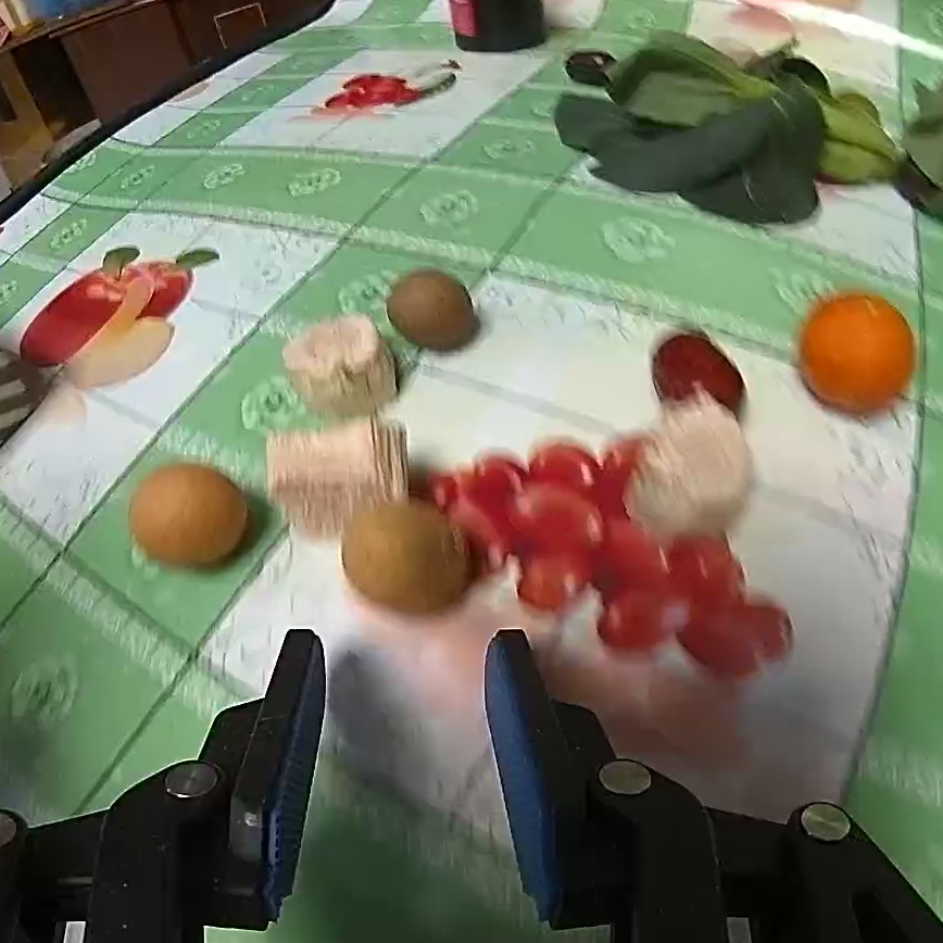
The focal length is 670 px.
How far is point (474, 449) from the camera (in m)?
0.163
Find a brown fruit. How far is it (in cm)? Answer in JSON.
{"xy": [407, 556], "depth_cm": 12.6}
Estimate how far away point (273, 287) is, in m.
0.223
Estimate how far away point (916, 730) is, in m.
0.099
